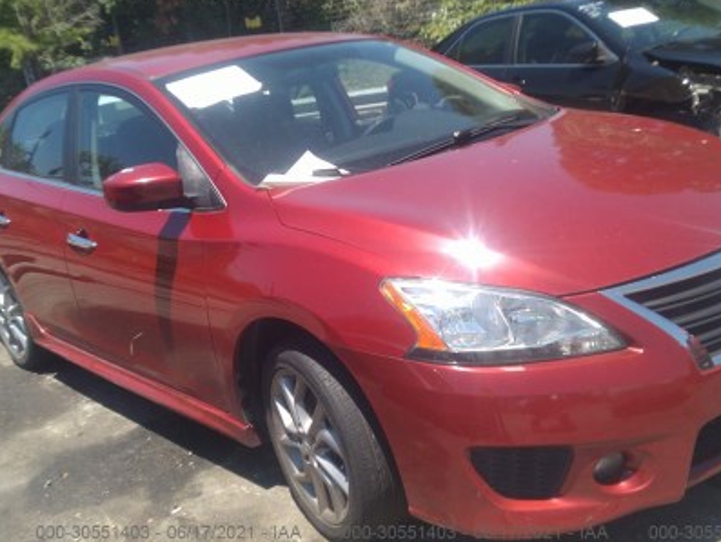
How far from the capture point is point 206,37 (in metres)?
20.3

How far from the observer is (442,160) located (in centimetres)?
316

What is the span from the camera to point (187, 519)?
3.39m

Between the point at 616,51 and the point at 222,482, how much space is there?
455 cm

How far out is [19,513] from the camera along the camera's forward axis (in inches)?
145

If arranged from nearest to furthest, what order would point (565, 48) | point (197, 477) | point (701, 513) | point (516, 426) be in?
point (516, 426), point (701, 513), point (197, 477), point (565, 48)

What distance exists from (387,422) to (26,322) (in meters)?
3.05

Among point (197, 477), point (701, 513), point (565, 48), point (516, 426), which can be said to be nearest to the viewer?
point (516, 426)

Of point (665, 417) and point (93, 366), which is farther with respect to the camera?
point (93, 366)

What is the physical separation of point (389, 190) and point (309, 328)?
549 mm

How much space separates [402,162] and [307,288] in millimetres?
723

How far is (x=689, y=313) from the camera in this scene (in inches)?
97.7

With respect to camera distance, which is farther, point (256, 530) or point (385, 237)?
point (256, 530)

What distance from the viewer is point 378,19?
17.4 metres

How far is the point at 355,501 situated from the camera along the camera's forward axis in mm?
2763

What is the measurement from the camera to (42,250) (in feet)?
14.1

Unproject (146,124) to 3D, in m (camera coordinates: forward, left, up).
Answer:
(3.59, 0.88, 0.60)

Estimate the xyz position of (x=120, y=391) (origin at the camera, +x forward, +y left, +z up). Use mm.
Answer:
(4805, 1340, -675)

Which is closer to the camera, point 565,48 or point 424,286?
point 424,286

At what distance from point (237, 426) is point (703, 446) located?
1.64 meters

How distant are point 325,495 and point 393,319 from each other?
0.82m

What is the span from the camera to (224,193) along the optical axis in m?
3.13

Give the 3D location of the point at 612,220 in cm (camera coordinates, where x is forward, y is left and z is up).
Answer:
(264, -75, 15)
